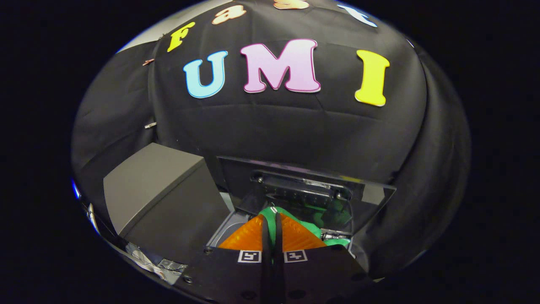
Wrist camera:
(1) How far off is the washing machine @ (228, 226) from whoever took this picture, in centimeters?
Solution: 38.2 cm
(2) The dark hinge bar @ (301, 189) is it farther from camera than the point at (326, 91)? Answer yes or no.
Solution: No
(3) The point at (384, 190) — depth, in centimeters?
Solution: 20.7 cm
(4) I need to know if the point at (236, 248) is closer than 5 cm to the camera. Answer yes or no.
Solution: No
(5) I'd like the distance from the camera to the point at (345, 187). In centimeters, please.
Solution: 24.3 cm
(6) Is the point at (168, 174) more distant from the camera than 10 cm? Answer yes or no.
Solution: Yes
